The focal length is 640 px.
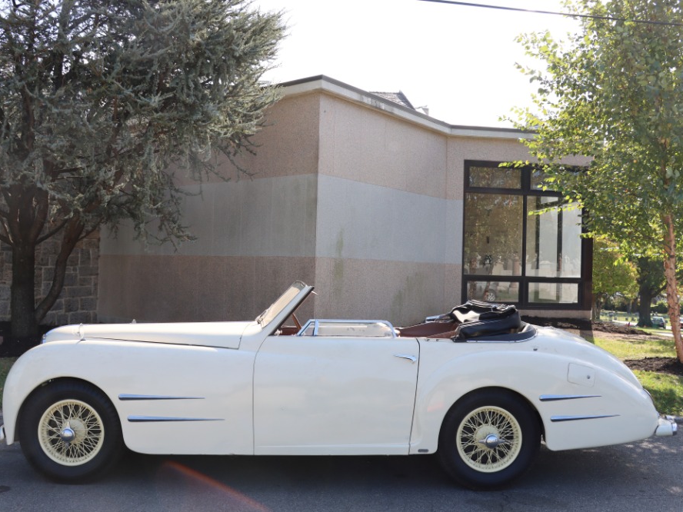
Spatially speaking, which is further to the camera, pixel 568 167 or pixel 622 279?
pixel 622 279

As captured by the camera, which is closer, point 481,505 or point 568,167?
point 481,505

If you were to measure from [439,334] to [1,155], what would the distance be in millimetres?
6717

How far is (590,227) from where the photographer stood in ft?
31.9

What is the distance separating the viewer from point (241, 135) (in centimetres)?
1084

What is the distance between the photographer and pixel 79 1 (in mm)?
8675

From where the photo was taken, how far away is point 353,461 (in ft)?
17.1

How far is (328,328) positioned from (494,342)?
1.28 m

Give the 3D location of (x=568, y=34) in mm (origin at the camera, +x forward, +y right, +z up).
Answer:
(9621, 3409, 3329)

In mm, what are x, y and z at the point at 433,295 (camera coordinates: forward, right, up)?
(13632, 1966, -847)

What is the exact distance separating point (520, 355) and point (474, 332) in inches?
14.4

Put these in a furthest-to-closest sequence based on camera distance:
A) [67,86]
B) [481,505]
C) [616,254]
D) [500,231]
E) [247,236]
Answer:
[616,254] > [500,231] > [247,236] > [67,86] > [481,505]

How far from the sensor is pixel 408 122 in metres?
12.8

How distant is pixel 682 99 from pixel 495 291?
7.00 m

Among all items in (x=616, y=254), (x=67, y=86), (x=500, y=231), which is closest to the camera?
(x=67, y=86)

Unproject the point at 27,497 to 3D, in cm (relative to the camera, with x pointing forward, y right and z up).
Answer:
(415, -207, -159)

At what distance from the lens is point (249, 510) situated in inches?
158

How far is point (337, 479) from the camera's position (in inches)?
185

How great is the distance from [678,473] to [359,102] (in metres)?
7.98

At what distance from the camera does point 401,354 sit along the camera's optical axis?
4.53 meters

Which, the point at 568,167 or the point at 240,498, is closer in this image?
the point at 240,498

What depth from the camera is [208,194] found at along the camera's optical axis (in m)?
12.4

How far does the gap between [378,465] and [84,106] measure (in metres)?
6.36
